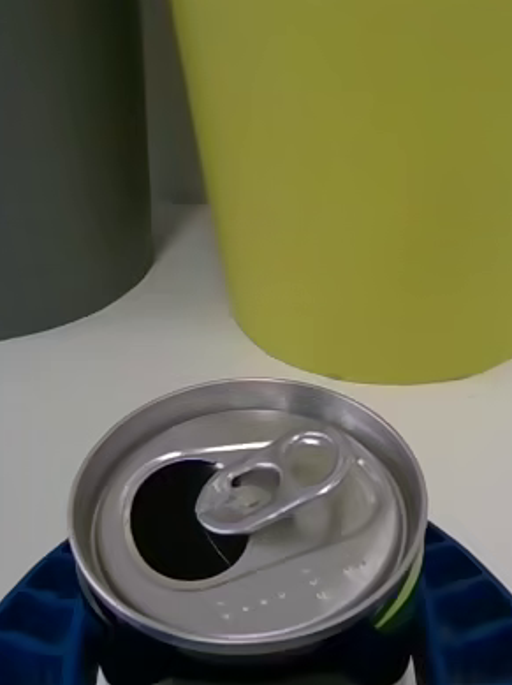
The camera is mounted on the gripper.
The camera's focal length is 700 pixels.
Compute the depth of the light green bin @ x=398, y=53 in camera coordinates. Report lengths in cm. Answer: approximately 20.5 cm
What distance is the can @ x=250, y=581 from the camera at in cm? Answer: approximately 10.0 cm
Which is farther away in this picture, the surface at x=354, y=161 or the surface at x=102, y=580? Answer: the surface at x=354, y=161
Tell me how far into the scene the surface at x=511, y=228 sits, measured from the camera. Report lengths in cm. Answer: approximately 25.1 cm
What distance is the surface at x=240, y=652 from the camera at in cm? Answer: approximately 9.1 cm
